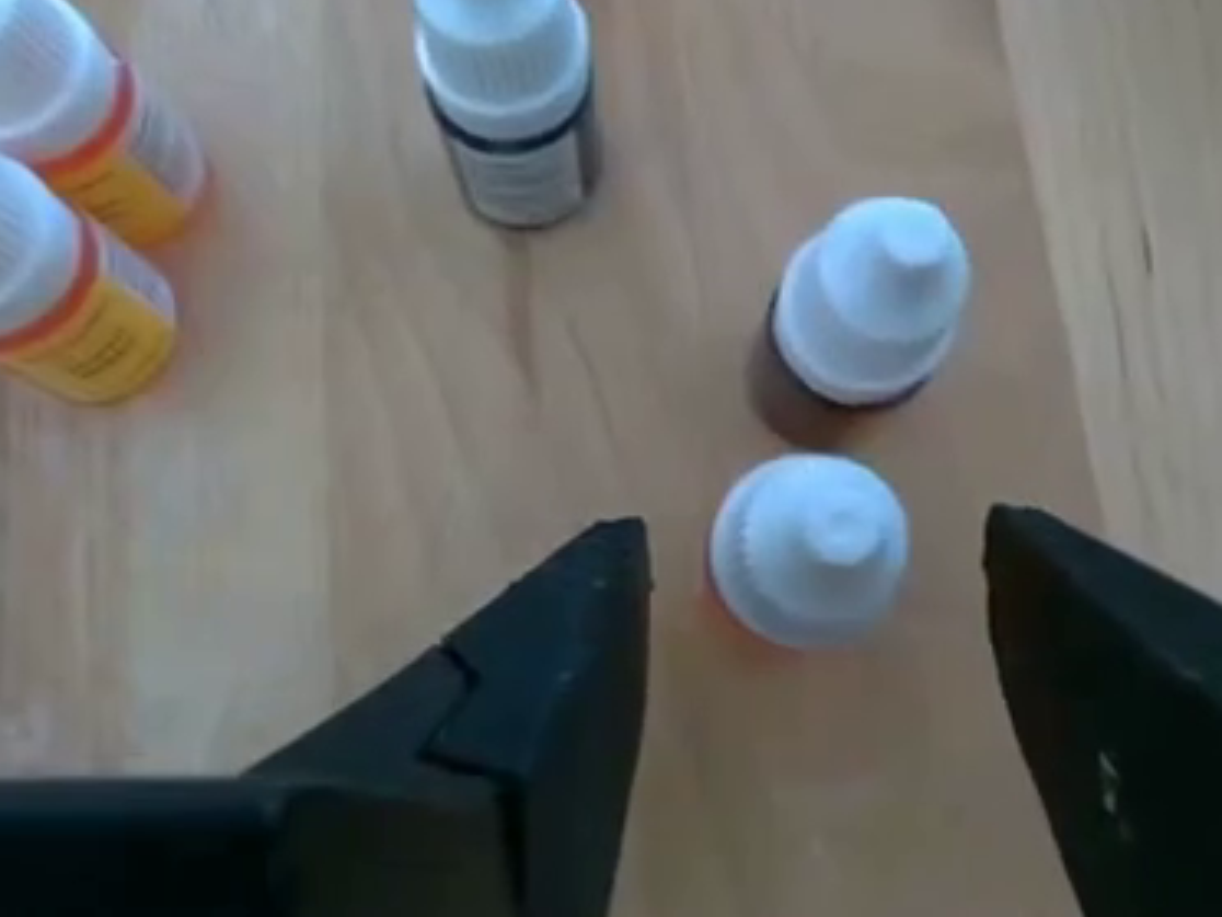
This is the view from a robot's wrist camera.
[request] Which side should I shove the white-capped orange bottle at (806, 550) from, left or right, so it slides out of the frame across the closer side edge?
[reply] left
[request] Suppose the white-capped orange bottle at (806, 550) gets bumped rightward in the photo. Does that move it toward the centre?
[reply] no
